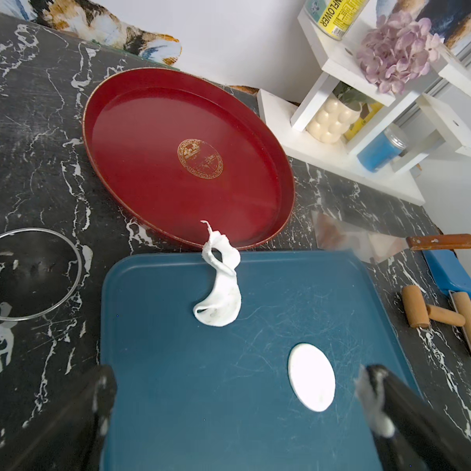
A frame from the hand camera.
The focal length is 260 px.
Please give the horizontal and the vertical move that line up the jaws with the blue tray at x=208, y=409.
Left 1.2 inches / down 6.2 inches
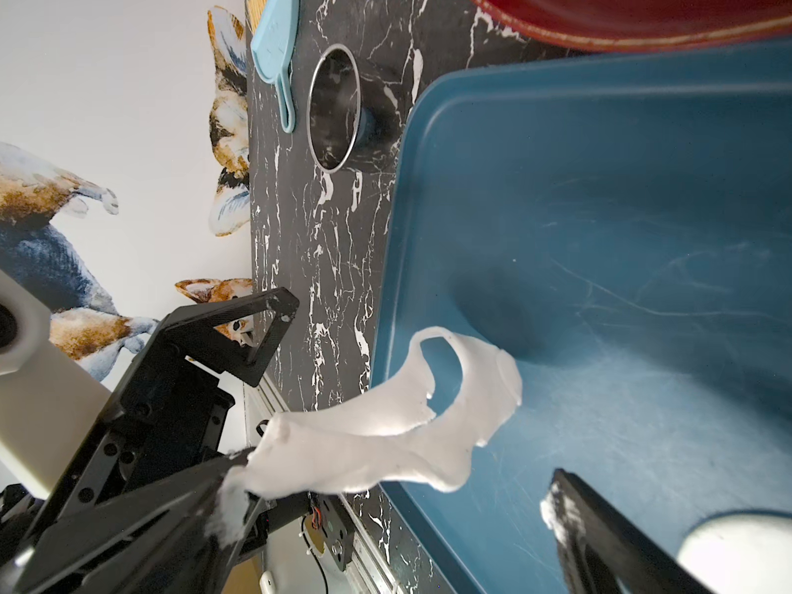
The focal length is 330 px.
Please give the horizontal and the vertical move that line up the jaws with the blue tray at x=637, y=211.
Right 3.5 inches / up 2.4 inches
